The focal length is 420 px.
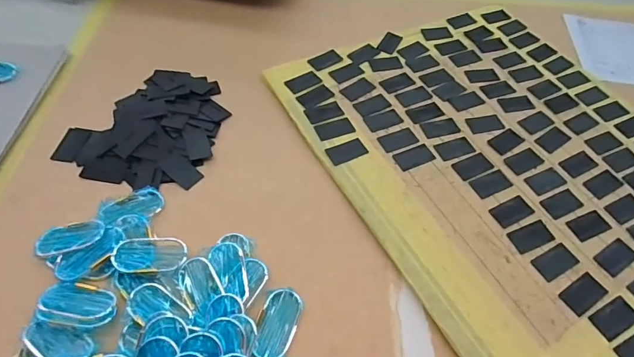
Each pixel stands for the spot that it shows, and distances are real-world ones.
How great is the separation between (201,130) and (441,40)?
341mm

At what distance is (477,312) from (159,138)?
1.136 ft

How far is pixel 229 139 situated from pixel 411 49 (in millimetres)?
275

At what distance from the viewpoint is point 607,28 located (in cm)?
61.6

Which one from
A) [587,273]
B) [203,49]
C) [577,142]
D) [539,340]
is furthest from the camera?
[203,49]

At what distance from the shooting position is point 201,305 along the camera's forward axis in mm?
339

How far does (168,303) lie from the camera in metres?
0.346

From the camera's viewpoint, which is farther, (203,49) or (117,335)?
(203,49)

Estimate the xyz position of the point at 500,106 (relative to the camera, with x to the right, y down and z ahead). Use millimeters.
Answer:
(221, -87, 496)

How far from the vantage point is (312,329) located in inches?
13.31

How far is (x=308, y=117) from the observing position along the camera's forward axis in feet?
1.554

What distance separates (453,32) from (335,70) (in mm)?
188

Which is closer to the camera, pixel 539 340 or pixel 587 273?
pixel 539 340

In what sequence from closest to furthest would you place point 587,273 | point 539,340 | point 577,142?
point 539,340
point 587,273
point 577,142

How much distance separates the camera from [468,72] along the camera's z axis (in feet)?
1.740

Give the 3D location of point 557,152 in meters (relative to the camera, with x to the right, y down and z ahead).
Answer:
(0.267, -0.029, 0.455)

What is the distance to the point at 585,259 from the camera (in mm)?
374

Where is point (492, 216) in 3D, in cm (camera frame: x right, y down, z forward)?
(17.1, 3.7, 40.0)

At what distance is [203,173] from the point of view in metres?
0.432

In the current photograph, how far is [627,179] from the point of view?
0.434 m

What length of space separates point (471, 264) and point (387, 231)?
0.079 metres

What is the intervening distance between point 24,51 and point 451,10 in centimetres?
55.8

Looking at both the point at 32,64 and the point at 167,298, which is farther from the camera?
the point at 32,64
